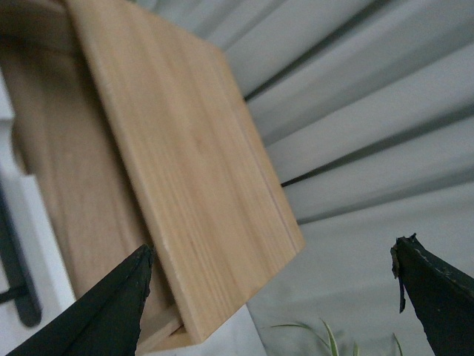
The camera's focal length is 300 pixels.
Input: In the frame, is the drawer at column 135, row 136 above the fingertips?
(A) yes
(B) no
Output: A
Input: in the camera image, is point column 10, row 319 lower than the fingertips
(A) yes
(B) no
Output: A
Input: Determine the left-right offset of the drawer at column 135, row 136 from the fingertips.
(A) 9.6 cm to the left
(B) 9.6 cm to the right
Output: A
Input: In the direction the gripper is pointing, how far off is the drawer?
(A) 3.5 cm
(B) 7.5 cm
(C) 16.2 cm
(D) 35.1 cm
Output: C
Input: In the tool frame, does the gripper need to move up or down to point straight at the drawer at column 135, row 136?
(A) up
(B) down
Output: B
